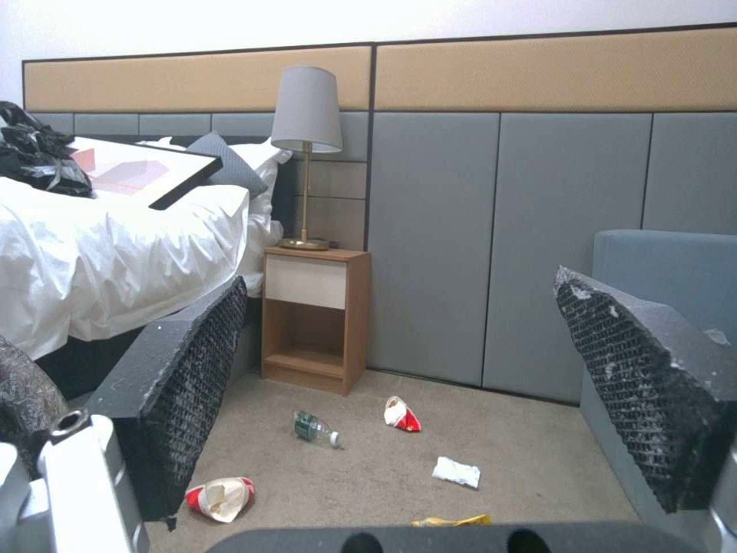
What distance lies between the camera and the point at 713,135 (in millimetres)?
1337

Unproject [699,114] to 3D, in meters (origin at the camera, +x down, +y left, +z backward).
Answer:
(-0.445, -1.203, -1.346)

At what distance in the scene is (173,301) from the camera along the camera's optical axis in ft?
3.423

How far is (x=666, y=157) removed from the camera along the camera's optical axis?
137.7 centimetres

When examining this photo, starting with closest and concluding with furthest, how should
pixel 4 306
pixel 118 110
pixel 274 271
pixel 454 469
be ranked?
1. pixel 4 306
2. pixel 454 469
3. pixel 274 271
4. pixel 118 110

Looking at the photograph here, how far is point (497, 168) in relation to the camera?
1533mm

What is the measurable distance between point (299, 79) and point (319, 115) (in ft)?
0.460

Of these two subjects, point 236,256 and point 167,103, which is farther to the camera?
point 167,103

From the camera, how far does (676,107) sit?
54.10 inches

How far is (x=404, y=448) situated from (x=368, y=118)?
106.3cm

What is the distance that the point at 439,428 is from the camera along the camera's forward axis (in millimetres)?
1268

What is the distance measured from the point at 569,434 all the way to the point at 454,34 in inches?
51.21

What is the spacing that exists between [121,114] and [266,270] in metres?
1.280

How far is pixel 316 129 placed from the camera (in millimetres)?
1518

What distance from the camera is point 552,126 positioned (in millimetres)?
1476

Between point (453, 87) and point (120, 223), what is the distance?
4.199 feet

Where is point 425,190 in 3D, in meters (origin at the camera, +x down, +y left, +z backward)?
(-0.280, -0.240, -1.610)

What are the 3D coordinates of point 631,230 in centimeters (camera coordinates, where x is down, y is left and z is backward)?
(-12.5, -93.5, -132.2)

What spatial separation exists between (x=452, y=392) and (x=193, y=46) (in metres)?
1.884

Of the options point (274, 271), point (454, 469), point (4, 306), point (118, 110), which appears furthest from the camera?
point (118, 110)

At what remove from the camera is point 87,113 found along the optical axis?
2084 millimetres

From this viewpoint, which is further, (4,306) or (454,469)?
(454,469)
